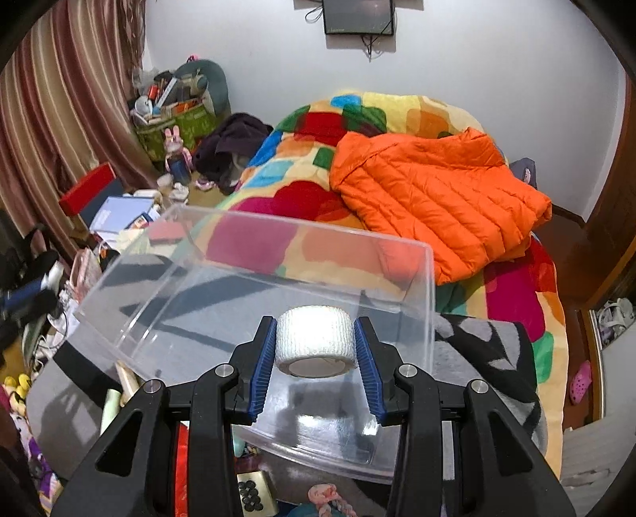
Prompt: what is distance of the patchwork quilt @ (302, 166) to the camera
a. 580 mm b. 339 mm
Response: a.

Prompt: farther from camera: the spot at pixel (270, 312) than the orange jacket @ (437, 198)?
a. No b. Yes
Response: a.

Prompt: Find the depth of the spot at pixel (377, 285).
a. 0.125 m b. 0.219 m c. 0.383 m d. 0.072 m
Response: b.

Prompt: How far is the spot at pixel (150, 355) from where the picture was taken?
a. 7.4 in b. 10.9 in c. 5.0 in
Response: a.

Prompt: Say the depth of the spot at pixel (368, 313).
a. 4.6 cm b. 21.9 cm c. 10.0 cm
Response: b.

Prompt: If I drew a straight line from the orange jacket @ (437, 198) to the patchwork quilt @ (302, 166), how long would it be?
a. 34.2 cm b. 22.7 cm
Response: a.

